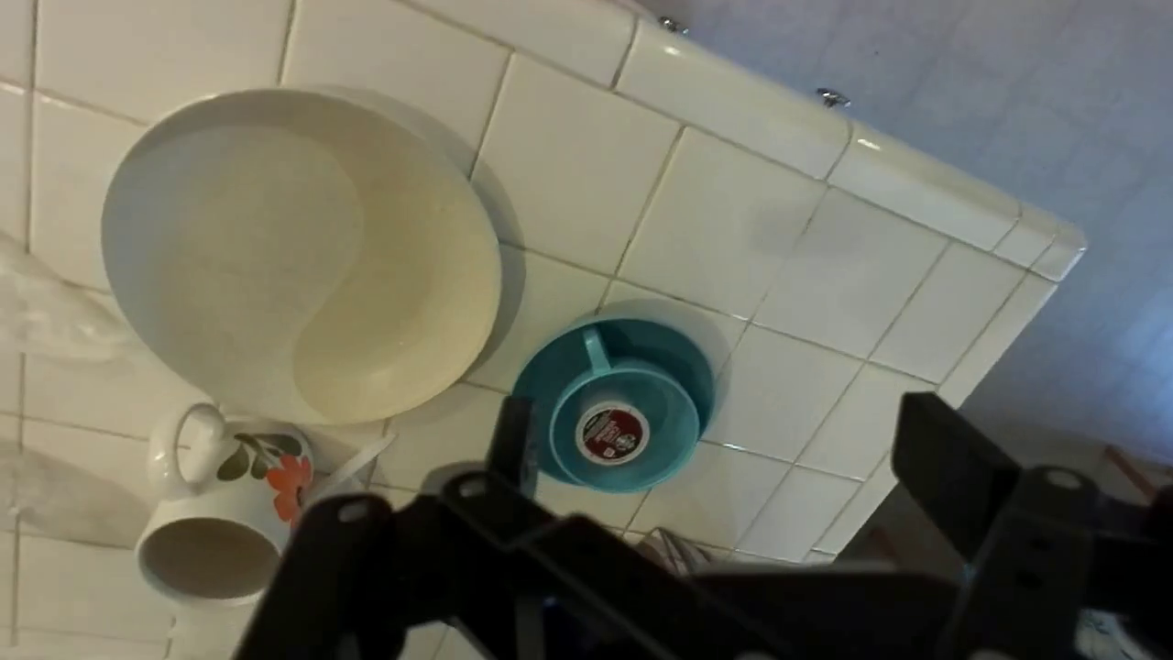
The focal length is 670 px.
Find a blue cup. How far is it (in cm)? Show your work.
Pixel: (625, 420)
Edges: (560, 395), (695, 444)
Size in pixels = sqrt((695 - 560)^2 + (444 - 395)^2) = 144 px
True size ≈ 9.9 cm
Depth = focal length * true size / size in pixels = 670 * 9.9 / 144 = 46.1 cm
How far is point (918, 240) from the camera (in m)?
0.475
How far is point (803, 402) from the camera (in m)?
0.539
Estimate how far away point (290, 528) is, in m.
0.421
